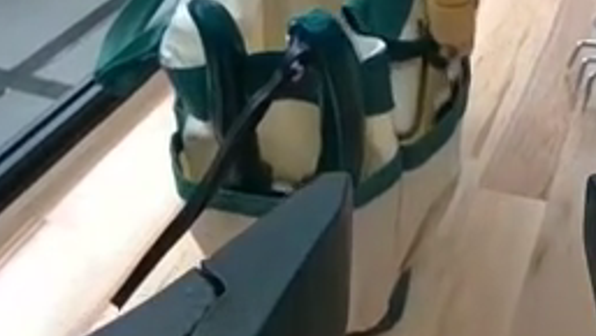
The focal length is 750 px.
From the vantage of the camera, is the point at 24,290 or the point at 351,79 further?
the point at 24,290

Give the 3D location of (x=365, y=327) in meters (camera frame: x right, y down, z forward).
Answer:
(0.030, 0.069, 0.332)

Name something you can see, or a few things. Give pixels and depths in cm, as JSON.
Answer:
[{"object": "bag", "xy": [284, 84], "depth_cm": 24.1}]

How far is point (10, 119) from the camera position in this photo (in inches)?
79.99

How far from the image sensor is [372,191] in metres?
0.268

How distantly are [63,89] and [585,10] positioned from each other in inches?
70.61

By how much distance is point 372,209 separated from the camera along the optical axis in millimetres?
274

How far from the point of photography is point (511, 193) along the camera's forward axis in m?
0.395

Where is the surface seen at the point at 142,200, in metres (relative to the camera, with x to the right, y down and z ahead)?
(-0.082, 0.016, 0.427)

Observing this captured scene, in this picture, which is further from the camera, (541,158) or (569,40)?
(569,40)

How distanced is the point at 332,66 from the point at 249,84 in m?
0.032

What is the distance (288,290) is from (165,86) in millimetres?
453

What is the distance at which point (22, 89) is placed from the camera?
2.139 metres

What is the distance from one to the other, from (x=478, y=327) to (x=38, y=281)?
0.697 ft

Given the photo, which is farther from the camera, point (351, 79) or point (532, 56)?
point (532, 56)

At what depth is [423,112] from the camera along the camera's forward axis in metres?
0.272

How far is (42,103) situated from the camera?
6.801 feet

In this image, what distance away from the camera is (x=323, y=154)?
0.850 feet
